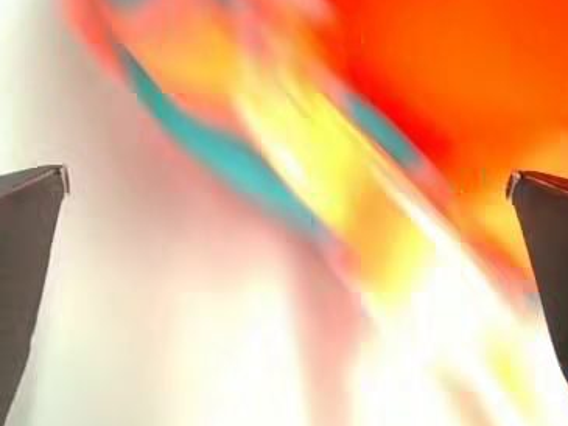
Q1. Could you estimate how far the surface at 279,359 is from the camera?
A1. Around 0.174 metres.

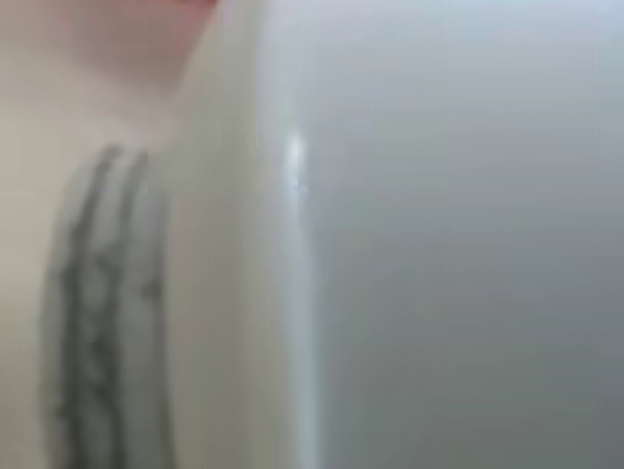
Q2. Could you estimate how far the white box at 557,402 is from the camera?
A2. Around 0.057 metres.

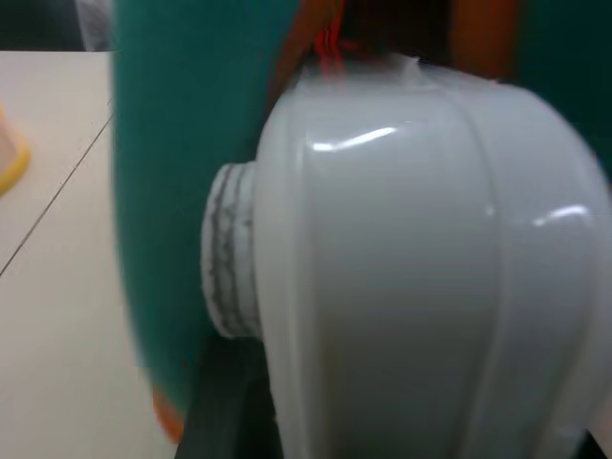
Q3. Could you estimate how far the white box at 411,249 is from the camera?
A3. Around 0.055 metres.

